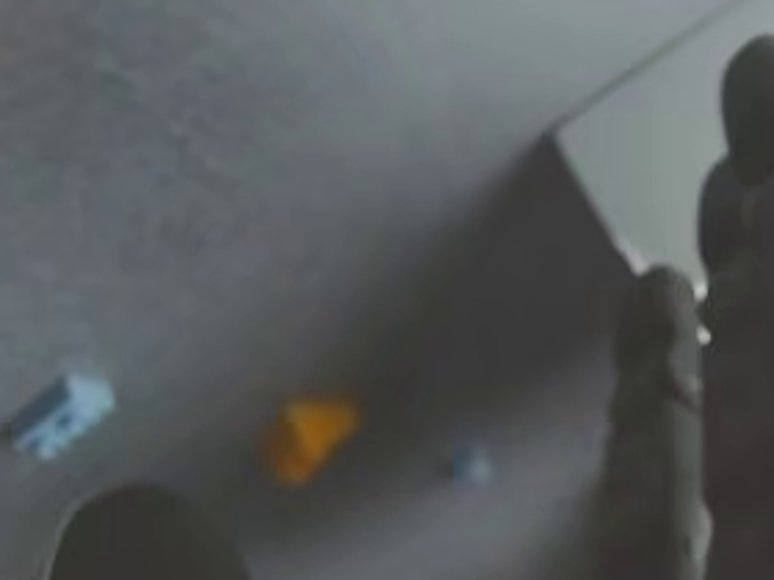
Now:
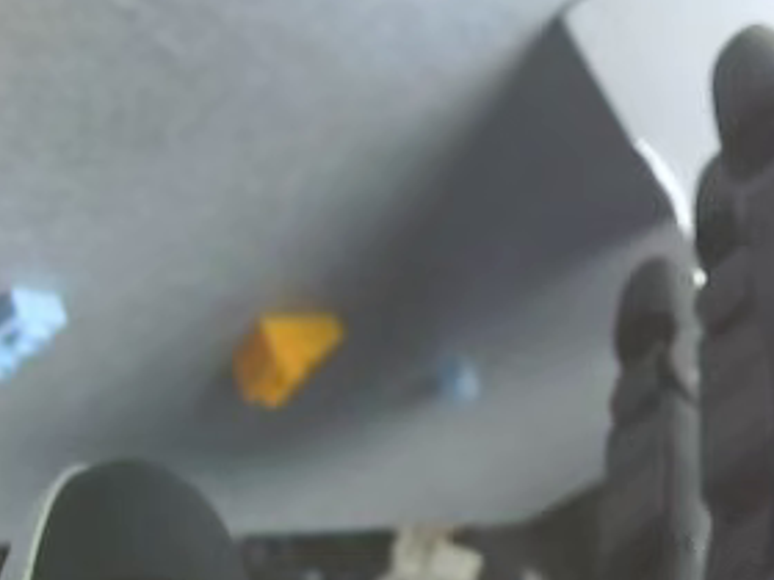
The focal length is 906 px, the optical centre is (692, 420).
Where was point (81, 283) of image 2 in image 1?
[128, 370]
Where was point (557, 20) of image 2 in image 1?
[547, 137]
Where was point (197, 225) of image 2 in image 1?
[232, 318]
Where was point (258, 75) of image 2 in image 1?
[288, 189]
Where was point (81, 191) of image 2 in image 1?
[133, 290]
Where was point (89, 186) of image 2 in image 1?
[140, 285]
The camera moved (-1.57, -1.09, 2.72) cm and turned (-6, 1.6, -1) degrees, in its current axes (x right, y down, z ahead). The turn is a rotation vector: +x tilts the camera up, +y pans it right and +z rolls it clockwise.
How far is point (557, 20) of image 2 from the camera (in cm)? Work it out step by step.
Match in image 1: (547, 137)
Lens distortion: small
Without the rotation = (547, 137) rotated by (6, -1.6, 1) degrees = (521, 24)
Disparity in x = 521 - 557 = -36 px
Pixels from centre = 521 - 692 = -171 px
Depth = (focal length * move right - pixels from centre * move ahead) / disparity = (906 * (-1.57) - (-171) * 2.72) / (-36) = (-1422.42 - (-465.12)) / (-36) = -957.3 / (-36) = 26.6 cm
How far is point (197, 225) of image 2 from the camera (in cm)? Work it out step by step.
Match in image 1: (232, 318)
Lens distortion: small
Without the rotation = (232, 318) rotated by (6, -1.6, 1) degrees = (194, 210)
Disparity in y = 210 - 225 = -15 px
Pixels from centre = 210 - 420 = -210 px
Depth = (focal length * move down - pixels from centre * move ahead) / disparity = (906 * (-1.09) - (-210) * 2.72) / (-15) = (-987.54 - (-571.2)) / (-15) = -416.34 / (-15) = 27.8 cm
